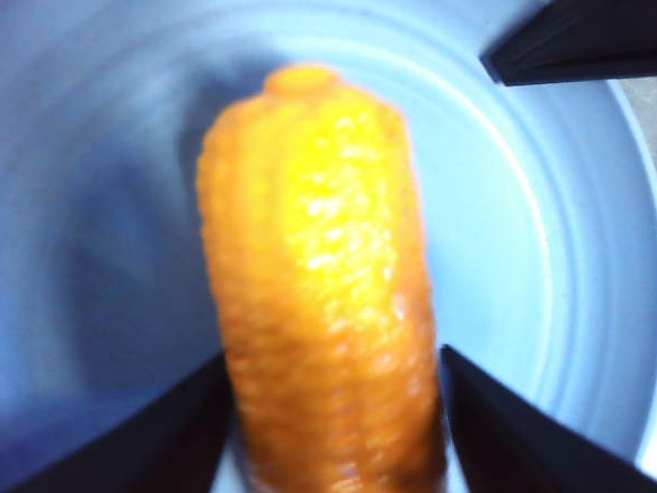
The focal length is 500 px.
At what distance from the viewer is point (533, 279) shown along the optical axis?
174mm

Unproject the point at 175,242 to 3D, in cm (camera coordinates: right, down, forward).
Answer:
(-4.0, -0.1, 13.2)

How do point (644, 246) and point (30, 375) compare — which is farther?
point (644, 246)

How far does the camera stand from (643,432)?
174 millimetres

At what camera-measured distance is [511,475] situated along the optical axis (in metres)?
0.082

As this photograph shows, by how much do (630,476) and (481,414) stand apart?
2.7 cm

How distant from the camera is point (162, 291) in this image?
13.2cm

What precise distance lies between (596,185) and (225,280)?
143 millimetres

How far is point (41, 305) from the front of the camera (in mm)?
123

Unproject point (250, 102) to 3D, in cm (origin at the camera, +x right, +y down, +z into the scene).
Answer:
(-1.4, -2.6, 9.0)

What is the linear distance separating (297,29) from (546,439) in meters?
0.119

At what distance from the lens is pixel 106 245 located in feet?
0.422

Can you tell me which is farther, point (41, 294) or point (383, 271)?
point (41, 294)

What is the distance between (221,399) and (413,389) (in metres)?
0.042

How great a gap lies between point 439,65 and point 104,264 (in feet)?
0.374

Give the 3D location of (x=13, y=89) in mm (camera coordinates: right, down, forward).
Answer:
(-70, -35, 113)

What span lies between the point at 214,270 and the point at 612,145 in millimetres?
152

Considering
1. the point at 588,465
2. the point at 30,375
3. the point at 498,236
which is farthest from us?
the point at 498,236

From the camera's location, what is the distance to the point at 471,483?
0.333 feet

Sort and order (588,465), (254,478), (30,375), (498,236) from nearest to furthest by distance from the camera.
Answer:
(588,465) → (254,478) → (30,375) → (498,236)

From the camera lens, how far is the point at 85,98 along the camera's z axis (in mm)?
123

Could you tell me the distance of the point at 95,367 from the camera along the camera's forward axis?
0.128 metres

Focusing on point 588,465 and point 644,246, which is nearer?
point 588,465
